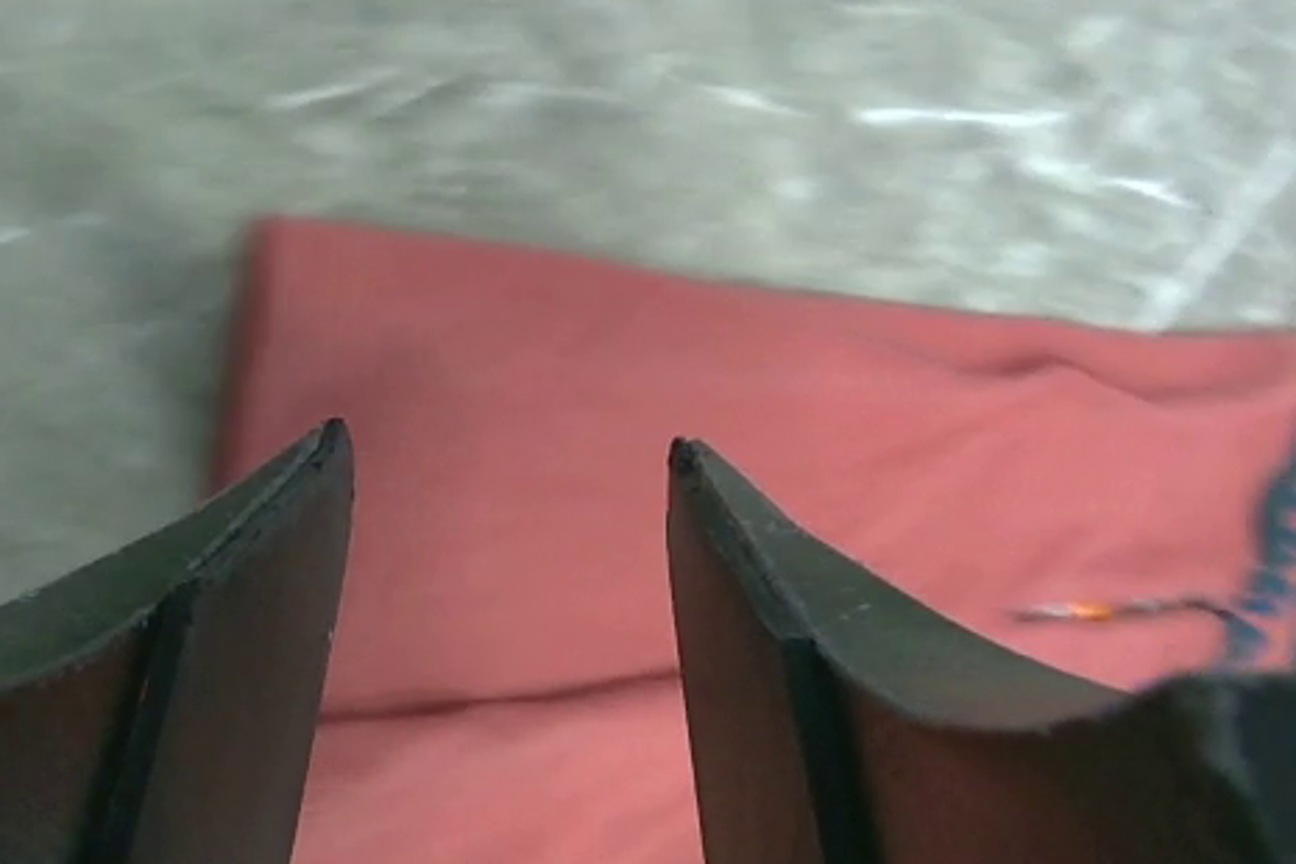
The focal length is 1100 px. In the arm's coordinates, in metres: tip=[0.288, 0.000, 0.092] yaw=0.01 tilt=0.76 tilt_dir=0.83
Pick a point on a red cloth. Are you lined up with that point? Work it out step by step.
Red cloth: pixel (494, 823)
Where the gripper would land if it went straight down: (296, 295)
Gap right in the image ≈ 0.043 m
Gap up in the image ≈ -0.159 m
Image right, in the arm's axes = (cos(yaw), sin(yaw)) = (cos(0.01), sin(0.01)) = (1.000, 0.010)
Image up, in the arm's axes = (-sin(yaw), cos(yaw)) = (-0.010, 1.000)
Move = gap right * image right + gap up * image up = 0.043 * (1.000, 0.010) + (-0.159) * (-0.010, 1.000) = (0.045, -0.159) m
New position = tip + move = (0.288, 0.000) + (0.045, -0.159) = (0.333, -0.159) m
Length of the move = sqrt(0.045^2 + (-0.159)^2) = 0.165 m
Lined up (within 0.02 m)? 0.165 >= 0.02, so no
